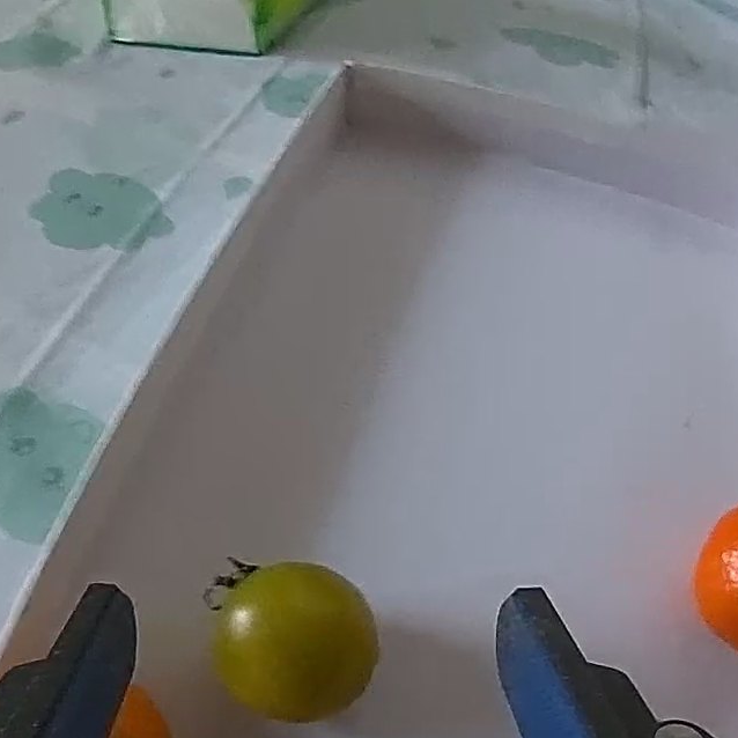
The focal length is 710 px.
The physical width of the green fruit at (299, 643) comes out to 0.033 m.
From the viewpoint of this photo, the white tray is 0.222 m away.
